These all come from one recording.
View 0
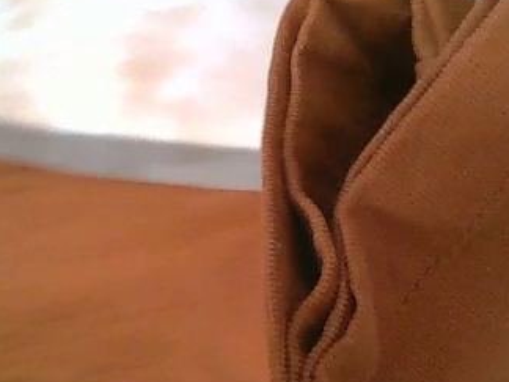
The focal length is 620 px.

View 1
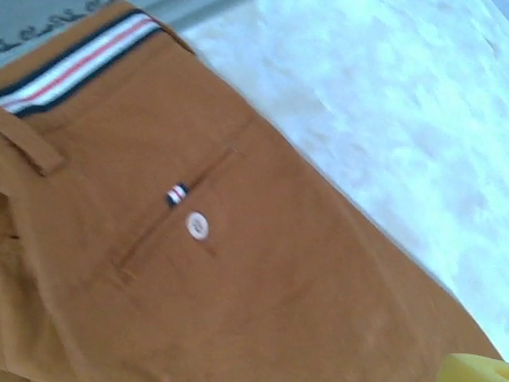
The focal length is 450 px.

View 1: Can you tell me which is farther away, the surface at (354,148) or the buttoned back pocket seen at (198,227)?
the surface at (354,148)
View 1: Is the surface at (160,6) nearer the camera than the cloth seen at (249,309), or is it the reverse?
the cloth seen at (249,309)
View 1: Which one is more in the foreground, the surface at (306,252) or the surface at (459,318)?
the surface at (306,252)
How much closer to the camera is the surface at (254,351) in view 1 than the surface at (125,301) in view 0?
3.3 in
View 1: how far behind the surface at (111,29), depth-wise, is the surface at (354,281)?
about 2.1 in
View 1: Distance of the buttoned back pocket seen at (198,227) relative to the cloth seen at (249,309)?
about 2.1 in
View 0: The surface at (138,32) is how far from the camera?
about 14.8 in
